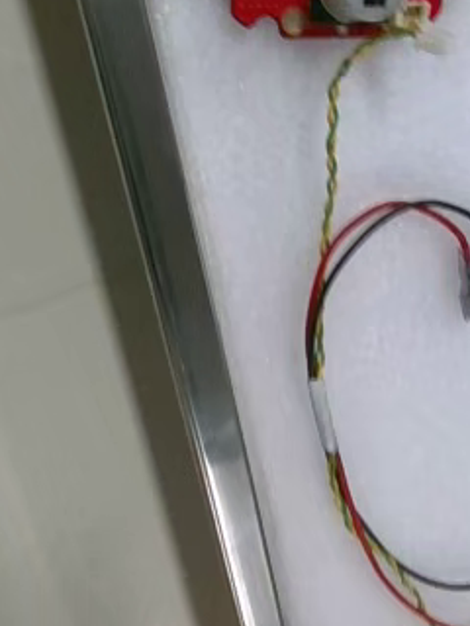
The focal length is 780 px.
Question: From this vantage point, how far off is the surface at (x=147, y=198) (centimeters)? Answer in JSON.
Answer: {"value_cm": 17.2}

Question: From this vantage point, how far off is the surface at (x=149, y=351) (centimeters)? Answer in JSON.
Answer: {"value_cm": 20.6}

Question: From this vantage point, how far off is the surface at (x=382, y=241) (centimeters)? Answer in JSON.
Answer: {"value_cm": 22.6}

